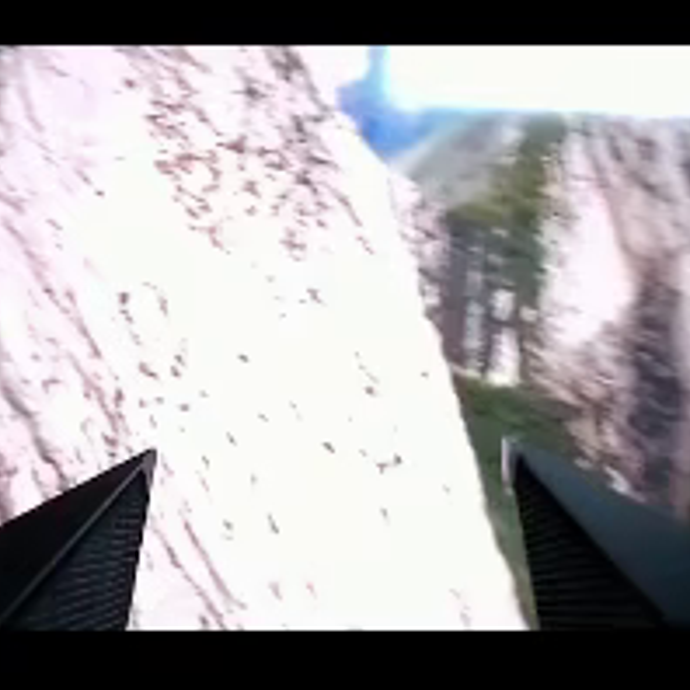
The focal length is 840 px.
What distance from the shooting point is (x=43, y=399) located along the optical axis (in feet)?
0.94

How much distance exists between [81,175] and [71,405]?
8.0cm

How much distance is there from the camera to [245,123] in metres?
0.29

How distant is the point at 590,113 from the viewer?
295 mm

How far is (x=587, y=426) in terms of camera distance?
0.969 ft

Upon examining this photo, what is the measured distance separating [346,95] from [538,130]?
6.7cm

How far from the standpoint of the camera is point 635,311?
293mm

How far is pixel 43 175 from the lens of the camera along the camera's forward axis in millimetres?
286

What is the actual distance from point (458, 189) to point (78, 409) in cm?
15.1

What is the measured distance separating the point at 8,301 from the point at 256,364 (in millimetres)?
88

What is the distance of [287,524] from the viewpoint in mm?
296

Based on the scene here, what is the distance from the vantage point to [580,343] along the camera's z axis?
11.59 inches

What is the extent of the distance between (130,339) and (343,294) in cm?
7.6

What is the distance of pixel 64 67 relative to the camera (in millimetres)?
287

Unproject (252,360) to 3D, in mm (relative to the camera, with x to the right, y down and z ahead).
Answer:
(-32, 5, 292)

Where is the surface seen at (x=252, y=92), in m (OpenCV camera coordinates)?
(-0.032, -0.088, 0.290)

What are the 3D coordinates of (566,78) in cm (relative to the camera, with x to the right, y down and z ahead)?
(7.6, -9.2, 29.4)

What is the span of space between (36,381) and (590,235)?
19.8cm
